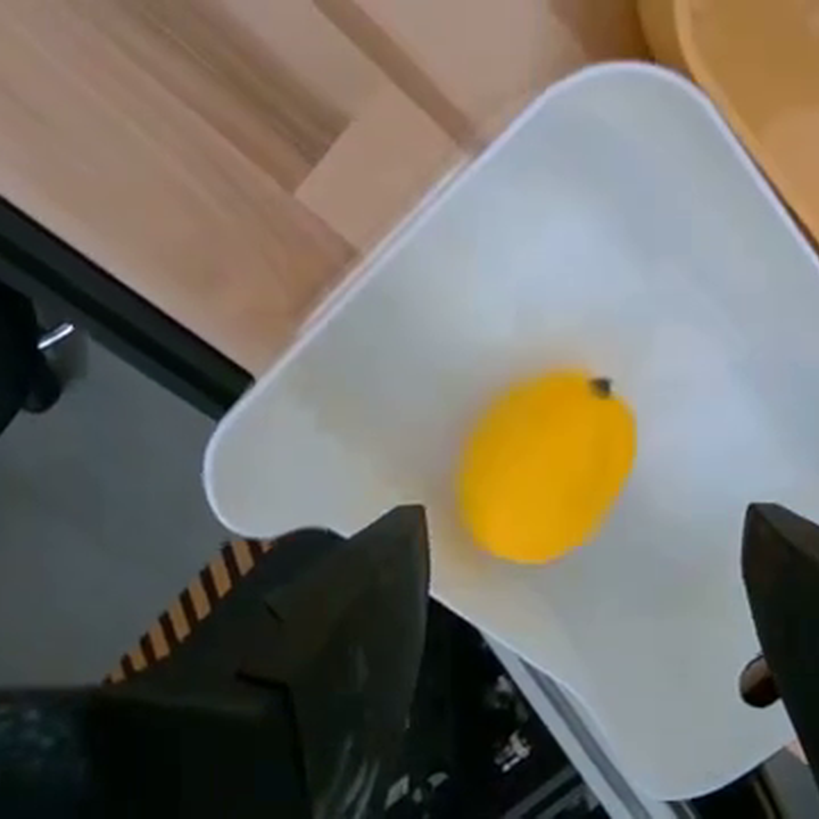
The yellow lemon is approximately 5.1 cm in width.
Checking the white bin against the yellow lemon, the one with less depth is the yellow lemon.
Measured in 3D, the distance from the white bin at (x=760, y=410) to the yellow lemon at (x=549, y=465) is 9.0 cm.
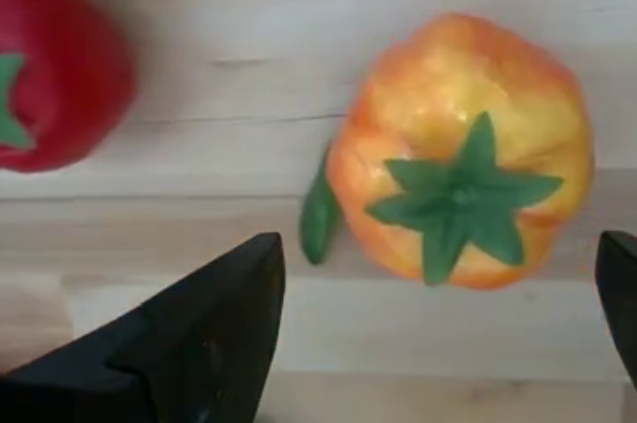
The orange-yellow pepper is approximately 6.7 cm in width.
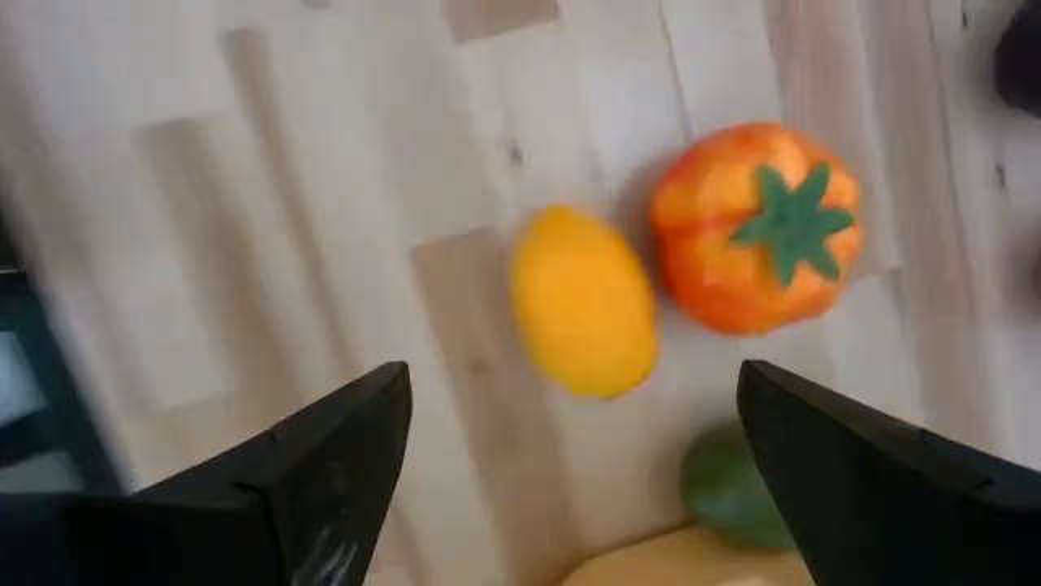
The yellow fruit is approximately 5.1 cm in width.
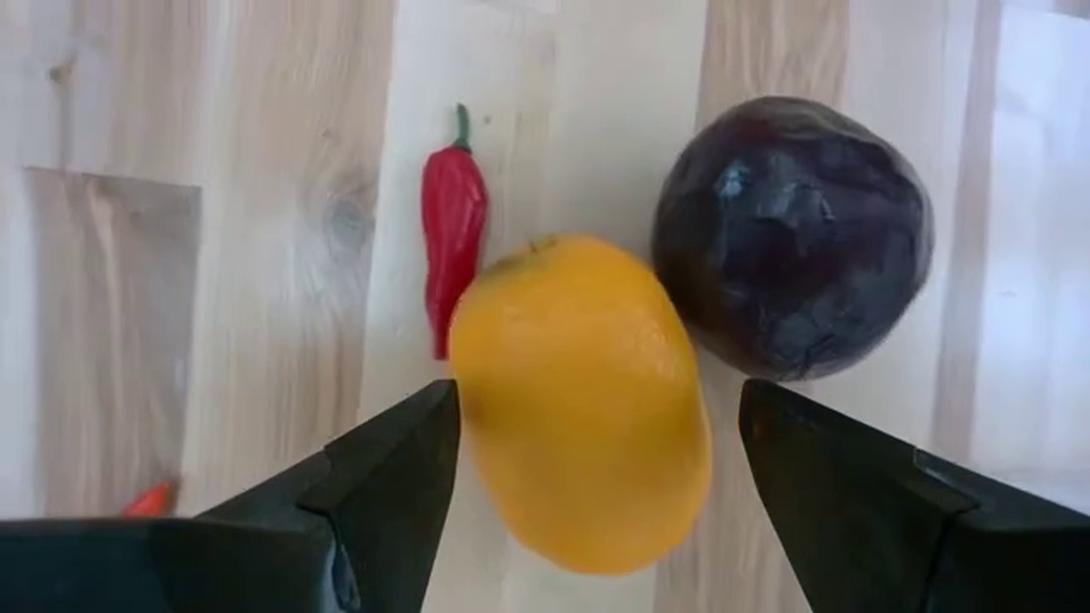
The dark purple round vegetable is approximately 6.1 cm in width.
